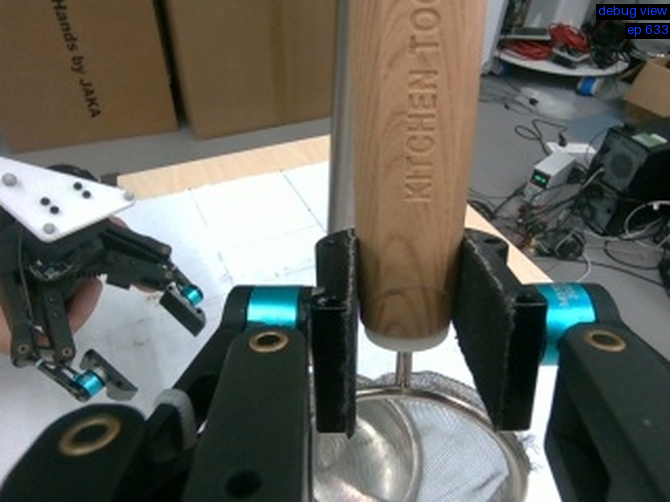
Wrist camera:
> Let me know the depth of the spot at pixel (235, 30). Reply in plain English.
Looking through the camera, the spot at pixel (235, 30) is about 1.74 m away.
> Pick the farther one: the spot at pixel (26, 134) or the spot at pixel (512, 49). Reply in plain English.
Depth comparison of the spot at pixel (26, 134) and the spot at pixel (512, 49): the farther is the spot at pixel (512, 49).
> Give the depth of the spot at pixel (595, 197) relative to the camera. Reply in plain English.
The estimated depth of the spot at pixel (595, 197) from the camera is 1.61 m.
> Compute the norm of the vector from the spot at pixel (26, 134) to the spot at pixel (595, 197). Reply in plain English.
The direct distance between the spot at pixel (26, 134) and the spot at pixel (595, 197) works out to 2.13 m.
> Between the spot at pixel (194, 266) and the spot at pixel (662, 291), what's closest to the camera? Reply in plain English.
Of the two, the spot at pixel (194, 266) and the spot at pixel (662, 291), the one nearest the camera is the spot at pixel (194, 266).
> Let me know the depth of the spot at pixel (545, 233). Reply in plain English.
Looking through the camera, the spot at pixel (545, 233) is about 1.64 m away.
